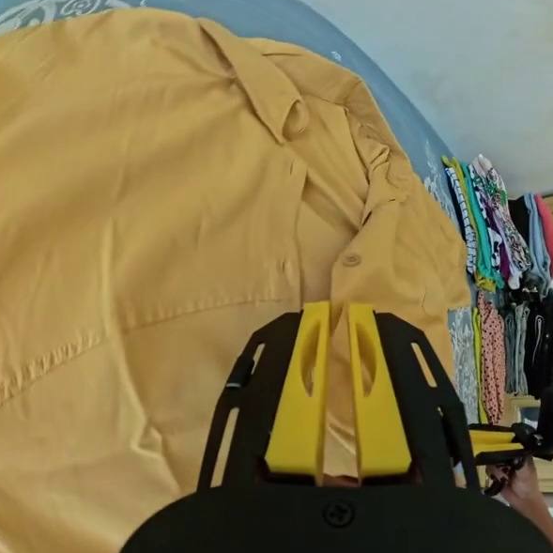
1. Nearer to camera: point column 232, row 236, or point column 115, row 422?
Point column 115, row 422
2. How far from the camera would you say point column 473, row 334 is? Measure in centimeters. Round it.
60 cm
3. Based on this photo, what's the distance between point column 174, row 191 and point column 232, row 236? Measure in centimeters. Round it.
6 cm
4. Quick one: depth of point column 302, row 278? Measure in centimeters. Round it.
25 cm
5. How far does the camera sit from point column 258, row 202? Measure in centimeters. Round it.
23 cm
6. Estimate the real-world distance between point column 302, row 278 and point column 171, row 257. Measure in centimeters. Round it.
12 cm
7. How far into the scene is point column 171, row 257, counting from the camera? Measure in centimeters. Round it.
18 cm
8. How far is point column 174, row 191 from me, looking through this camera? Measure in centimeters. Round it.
18 cm
